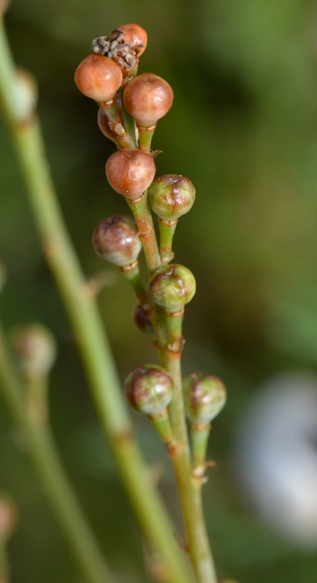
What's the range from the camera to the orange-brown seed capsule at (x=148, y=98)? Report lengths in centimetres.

9

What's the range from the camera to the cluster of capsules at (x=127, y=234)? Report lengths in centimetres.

10

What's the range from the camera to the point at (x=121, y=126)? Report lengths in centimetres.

9

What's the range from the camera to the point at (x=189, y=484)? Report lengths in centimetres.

10

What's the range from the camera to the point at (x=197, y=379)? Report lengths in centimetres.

11

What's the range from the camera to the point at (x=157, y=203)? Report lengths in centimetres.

9

